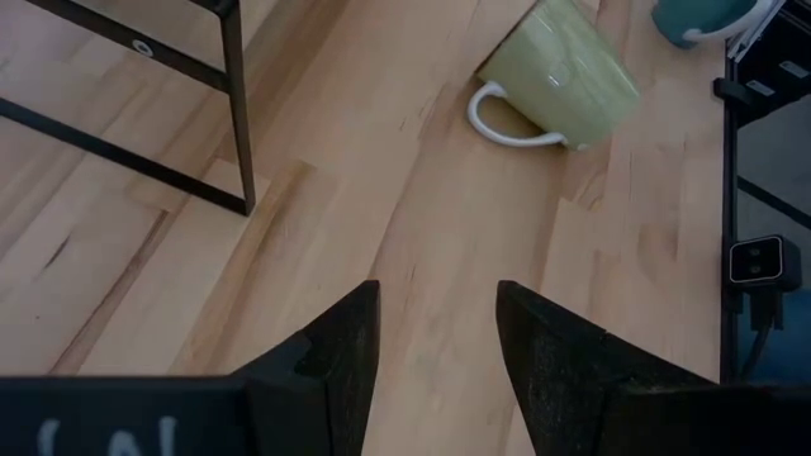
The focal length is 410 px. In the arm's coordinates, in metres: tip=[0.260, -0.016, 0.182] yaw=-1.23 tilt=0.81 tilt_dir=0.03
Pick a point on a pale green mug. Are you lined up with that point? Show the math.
Pale green mug: pixel (559, 75)
Going straight down, the gripper lands at: (338, 367)
Error right in the picture ~ 0.152 m
Error up in the picture ~ 0.222 m
Picture right, in the arm's axes = (cos(yaw), sin(yaw)) = (cos(-1.23), sin(-1.23)) = (0.334, -0.942)
Picture up, in the arm's axes = (-sin(yaw), cos(yaw)) = (0.942, 0.334)
Move = error right * picture right + error up * picture up = 0.152 * (0.334, -0.942) + 0.222 * (0.942, 0.334) = (0.260, -0.069) m
Target = tip + move = (0.260, -0.016) + (0.260, -0.069) = (0.520, -0.085) m
Distance to move = sqrt(0.260**2 + (-0.069)**2) = 0.269 m
Lined up (within 0.02 m)? 0.269 >= 0.02, so no
